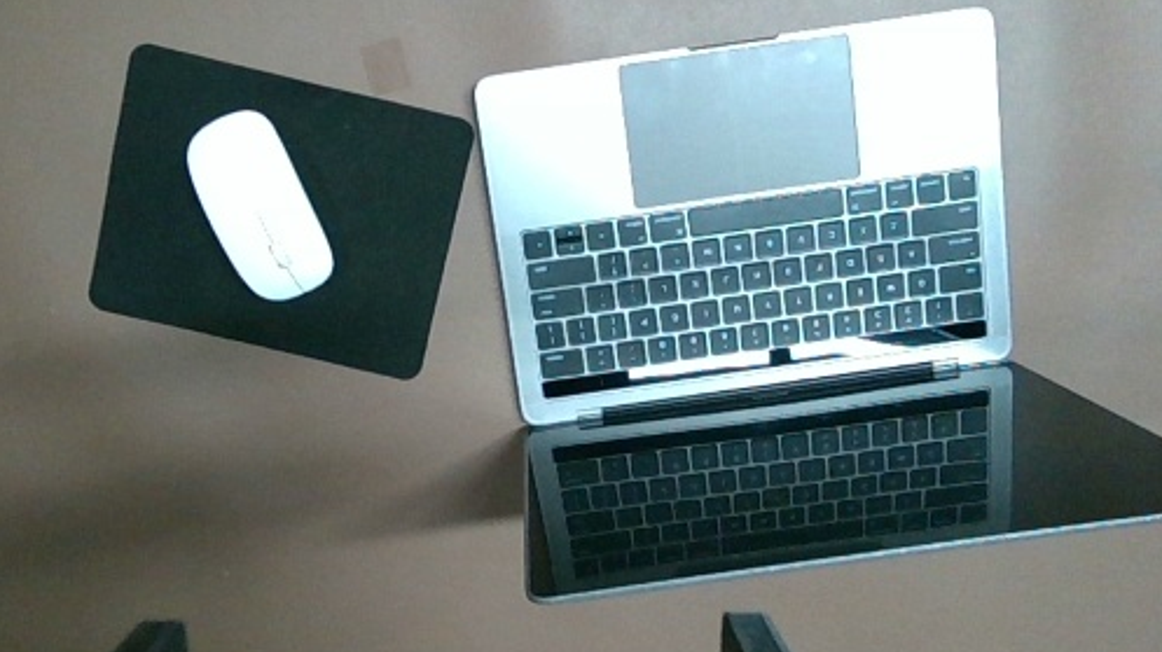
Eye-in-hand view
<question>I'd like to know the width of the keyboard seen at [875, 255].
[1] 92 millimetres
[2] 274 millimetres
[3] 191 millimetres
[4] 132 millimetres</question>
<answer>[1] 92 millimetres</answer>
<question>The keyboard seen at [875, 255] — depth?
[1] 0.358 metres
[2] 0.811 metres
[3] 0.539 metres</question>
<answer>[3] 0.539 metres</answer>
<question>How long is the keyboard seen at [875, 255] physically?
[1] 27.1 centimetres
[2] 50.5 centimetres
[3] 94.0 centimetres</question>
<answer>[1] 27.1 centimetres</answer>
